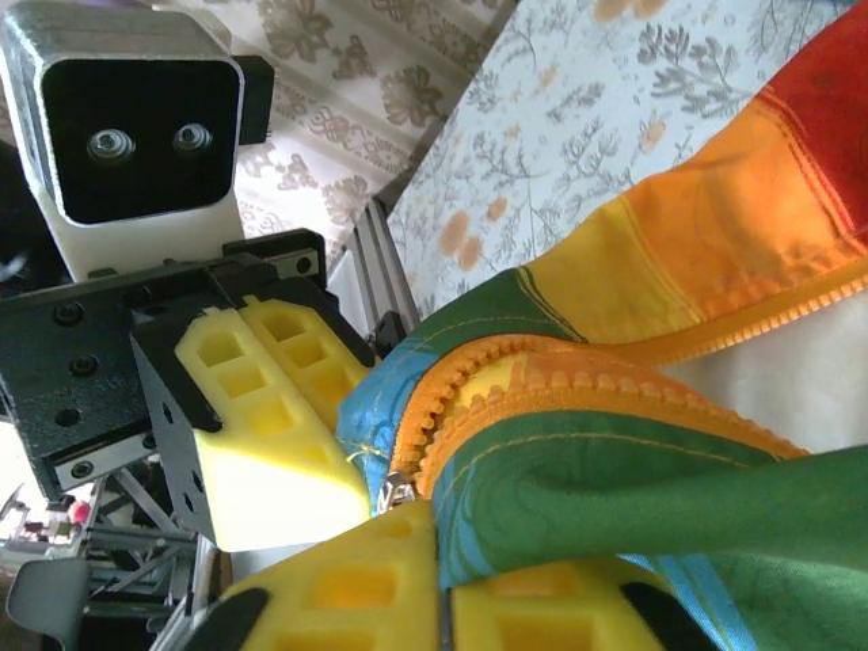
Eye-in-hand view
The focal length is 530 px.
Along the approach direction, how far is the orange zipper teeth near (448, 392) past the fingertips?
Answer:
12 millimetres
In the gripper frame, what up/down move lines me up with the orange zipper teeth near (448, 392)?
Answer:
up 20 millimetres
